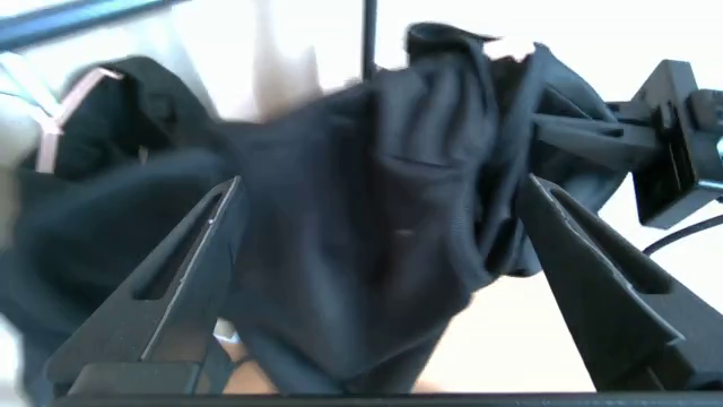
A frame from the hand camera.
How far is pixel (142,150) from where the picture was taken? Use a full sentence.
The range from the camera to pixel (142,150) is 46.0 cm.
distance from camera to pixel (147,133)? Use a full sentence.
Pixel (147,133) is at a depth of 44.8 cm.
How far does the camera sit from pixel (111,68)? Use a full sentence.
From where the picture was taken, pixel (111,68) is about 45.1 cm away.
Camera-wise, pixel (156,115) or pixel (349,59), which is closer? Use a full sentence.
Between pixel (349,59) and pixel (156,115), the nearer to the camera turns out to be pixel (156,115).
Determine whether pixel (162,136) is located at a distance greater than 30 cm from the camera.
Yes.
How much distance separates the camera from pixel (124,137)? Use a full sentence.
Pixel (124,137) appears at a camera distance of 45.2 cm.
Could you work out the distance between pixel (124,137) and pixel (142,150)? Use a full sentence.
The straight-line distance between pixel (124,137) and pixel (142,150) is 2.5 cm.
